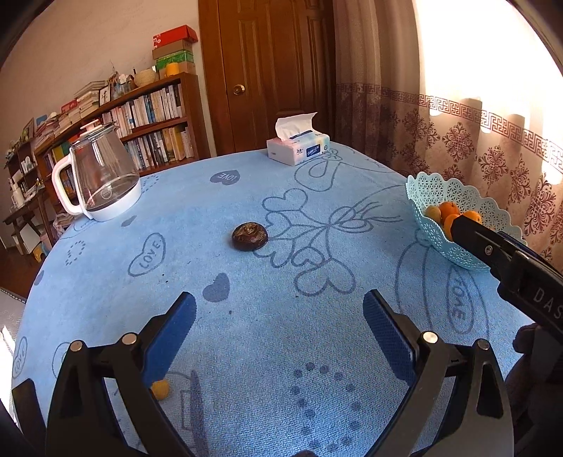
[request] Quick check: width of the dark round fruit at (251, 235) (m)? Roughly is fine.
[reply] roughly 0.04 m
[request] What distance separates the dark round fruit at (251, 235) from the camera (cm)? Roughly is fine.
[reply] roughly 25 cm
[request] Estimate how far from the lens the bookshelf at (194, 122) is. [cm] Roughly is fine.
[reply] roughly 104 cm
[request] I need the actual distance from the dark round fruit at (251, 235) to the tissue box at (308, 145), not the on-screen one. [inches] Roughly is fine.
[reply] roughly 12 in
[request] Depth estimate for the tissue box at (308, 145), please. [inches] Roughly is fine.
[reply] roughly 18 in
